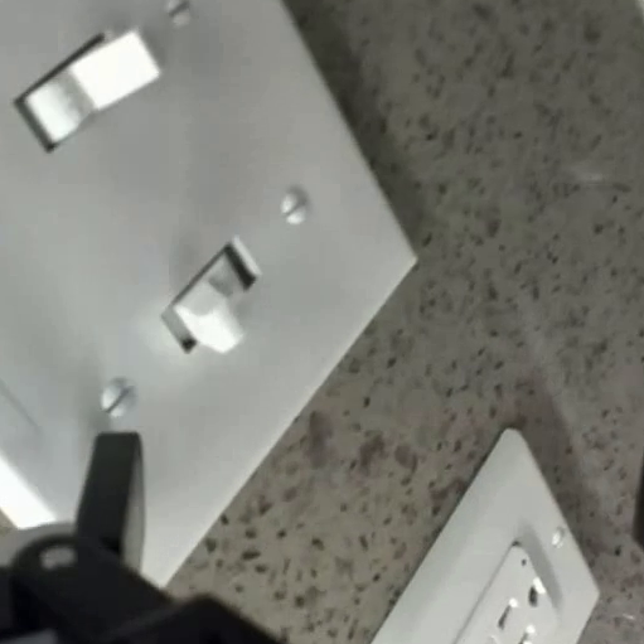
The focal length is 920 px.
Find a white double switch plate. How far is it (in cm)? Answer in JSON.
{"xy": [9, 125], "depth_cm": 15.2}
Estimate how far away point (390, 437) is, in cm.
22.2
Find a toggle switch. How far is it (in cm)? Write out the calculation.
Location: (110, 68)
Opposite edges: (29, 124), (146, 44)
Size in the image = sqrt((146 - 29)^2 + (124 - 44)^2) = 142 px
True size: about 2.4 cm
Distance from the camera = focal length * true size / size in the image = 920 * 2.4 / 142 = 15.5 cm
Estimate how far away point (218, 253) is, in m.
0.182
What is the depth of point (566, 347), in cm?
27.6
